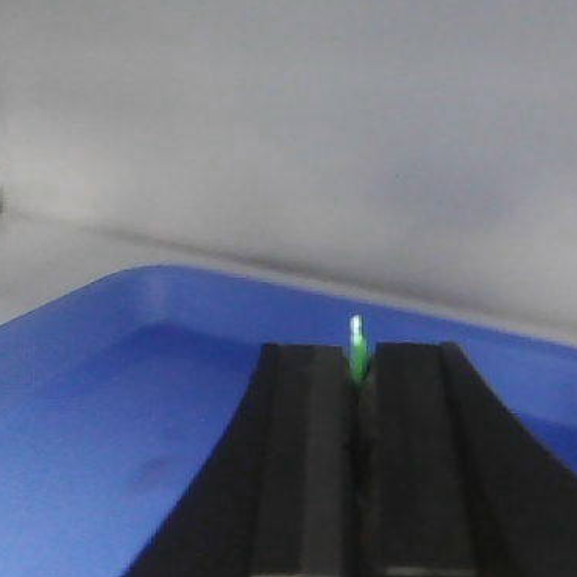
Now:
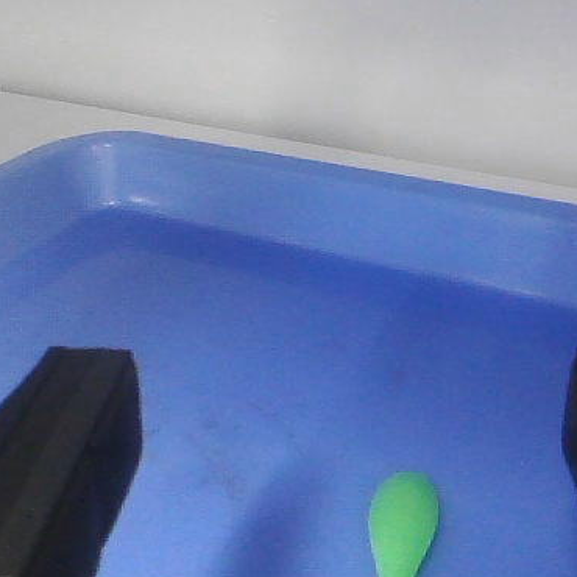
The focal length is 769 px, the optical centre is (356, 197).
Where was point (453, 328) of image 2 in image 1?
hidden
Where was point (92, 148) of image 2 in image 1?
[147, 277]
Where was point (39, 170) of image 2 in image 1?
[105, 294]
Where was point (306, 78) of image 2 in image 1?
[318, 224]
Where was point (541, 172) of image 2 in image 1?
[504, 306]
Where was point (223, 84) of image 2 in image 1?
[251, 227]
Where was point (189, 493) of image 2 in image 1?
hidden
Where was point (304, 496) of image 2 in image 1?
hidden
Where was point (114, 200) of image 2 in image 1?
[161, 317]
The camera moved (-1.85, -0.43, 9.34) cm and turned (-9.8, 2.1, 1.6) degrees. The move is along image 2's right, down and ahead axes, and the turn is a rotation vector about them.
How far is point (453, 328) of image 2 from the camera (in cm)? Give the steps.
In image 1: hidden, so can't triangulate
Depth by eye: about 26.7 cm
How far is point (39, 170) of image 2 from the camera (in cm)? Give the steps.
In image 1: (105, 294)
Lens distortion: small
Corrected for the turn = (105, 294) rotated by (9.8, -2.1, -1.6) degrees = (76, 170)
Shift in x = 76 - 39 = 37 px
Pixels from centre = 76 - 356 = -280 px
Depth = (focal length * move right - pixels from centre * move ahead) / shift = (769 * (-1.85) - (-280) * 9.34) / 37 = (-1422.65 - (-2615.2)) / 37 = 1192.55 / 37 = 32.2 cm
